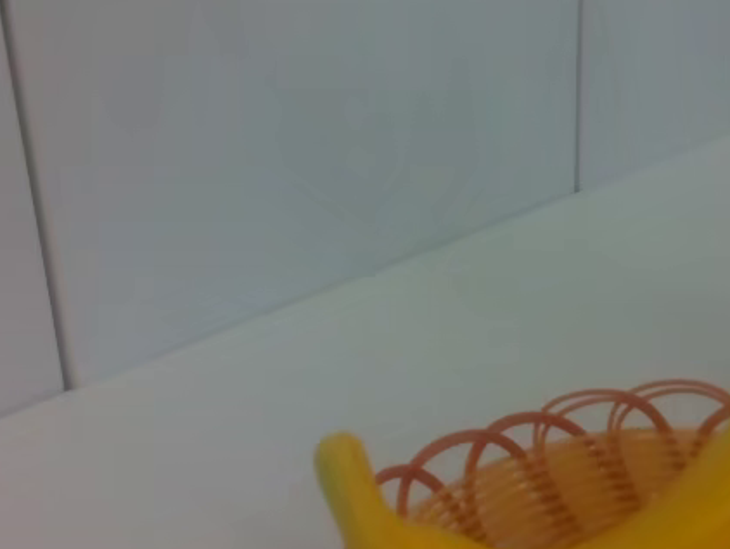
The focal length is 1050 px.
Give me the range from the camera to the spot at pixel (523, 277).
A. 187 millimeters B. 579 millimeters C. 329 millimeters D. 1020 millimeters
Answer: B
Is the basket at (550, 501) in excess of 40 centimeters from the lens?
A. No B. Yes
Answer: A
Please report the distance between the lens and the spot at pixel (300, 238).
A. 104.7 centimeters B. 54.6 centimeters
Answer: B
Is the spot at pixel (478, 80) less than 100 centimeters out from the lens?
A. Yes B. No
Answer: A
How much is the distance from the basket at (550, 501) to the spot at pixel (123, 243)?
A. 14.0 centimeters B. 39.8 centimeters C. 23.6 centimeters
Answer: C
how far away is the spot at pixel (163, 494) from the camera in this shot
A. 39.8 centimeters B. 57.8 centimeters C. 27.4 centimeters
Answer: A
